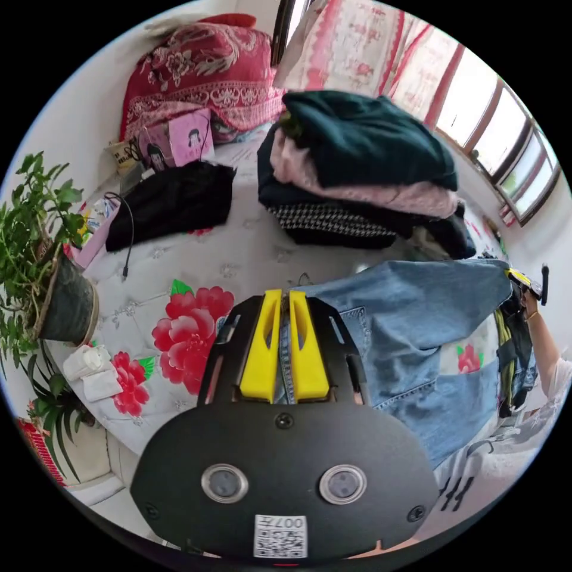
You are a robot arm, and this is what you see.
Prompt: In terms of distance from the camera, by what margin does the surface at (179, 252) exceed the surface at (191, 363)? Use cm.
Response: About 7.5 cm

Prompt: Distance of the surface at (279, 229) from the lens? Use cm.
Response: About 37.7 cm

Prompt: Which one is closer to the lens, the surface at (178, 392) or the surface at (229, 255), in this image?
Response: The surface at (178, 392)

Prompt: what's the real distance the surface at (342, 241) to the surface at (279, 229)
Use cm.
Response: About 14.6 cm

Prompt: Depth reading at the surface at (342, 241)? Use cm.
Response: About 34.8 cm

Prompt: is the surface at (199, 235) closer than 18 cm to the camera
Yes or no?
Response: No

